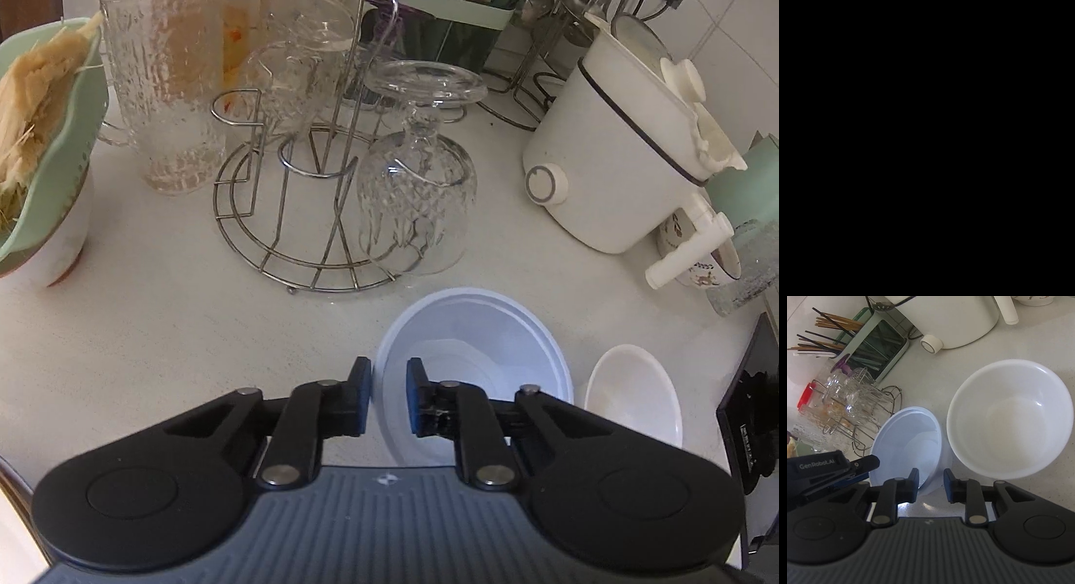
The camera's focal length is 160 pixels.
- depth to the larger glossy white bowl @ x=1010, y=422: 16.7 cm
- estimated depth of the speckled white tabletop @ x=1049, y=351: 15.8 cm
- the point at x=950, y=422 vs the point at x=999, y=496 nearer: the point at x=999, y=496
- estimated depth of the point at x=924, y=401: 26.8 cm
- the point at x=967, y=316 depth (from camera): 20.4 cm
